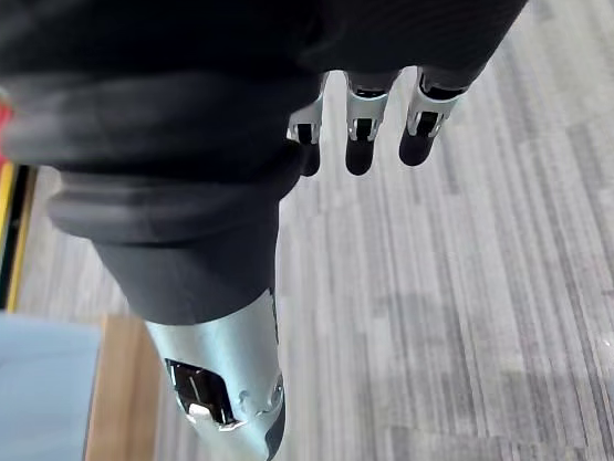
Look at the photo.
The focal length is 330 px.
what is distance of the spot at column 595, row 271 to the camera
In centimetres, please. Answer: 44.9 centimetres
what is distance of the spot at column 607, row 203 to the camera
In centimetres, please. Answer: 46.2 centimetres
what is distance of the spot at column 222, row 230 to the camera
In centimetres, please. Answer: 6.2 centimetres
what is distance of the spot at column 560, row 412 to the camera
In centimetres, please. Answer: 42.9 centimetres
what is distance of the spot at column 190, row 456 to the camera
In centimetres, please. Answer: 83.8 centimetres
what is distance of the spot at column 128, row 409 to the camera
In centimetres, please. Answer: 101.0 centimetres
